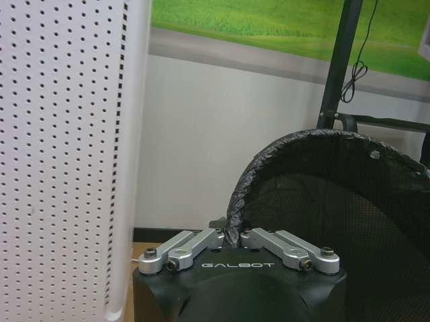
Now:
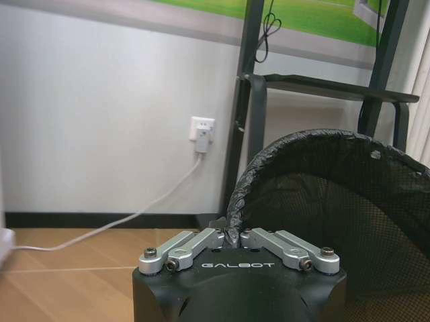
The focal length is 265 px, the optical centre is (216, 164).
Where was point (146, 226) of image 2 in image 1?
hidden
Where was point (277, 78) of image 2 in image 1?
[369, 120]
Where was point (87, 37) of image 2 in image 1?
[190, 76]
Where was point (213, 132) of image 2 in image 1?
hidden
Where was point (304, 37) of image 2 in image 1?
[373, 75]
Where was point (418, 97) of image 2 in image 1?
out of view
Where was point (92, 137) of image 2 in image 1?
[185, 162]
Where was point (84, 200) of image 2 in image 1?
[172, 219]
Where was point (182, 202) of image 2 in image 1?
hidden
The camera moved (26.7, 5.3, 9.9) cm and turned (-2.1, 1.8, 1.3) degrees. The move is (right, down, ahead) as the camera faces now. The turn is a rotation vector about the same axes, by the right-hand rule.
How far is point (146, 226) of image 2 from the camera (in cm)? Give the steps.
In image 1: hidden, so can't triangulate
Estimated depth ≈ 99.8 cm
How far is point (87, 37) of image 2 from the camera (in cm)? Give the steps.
In image 1: (190, 76)
Lens distortion: small
With the camera's turn undone = (190, 76) rotated by (2.1, -1.8, -1.3) degrees = (179, 65)
Disparity in x = 179 − 87 = 92 px
Pixels from centre = 179 − 216 = -37 px
Depth = (focal length × move right − pixels from centre × move ahead) / disparity = (265 × 26.7 − (-37) × 9.9) / 92 = (7075.5 − (-366.3)) / 92 = 7441.8 / 92 = 80.9 cm
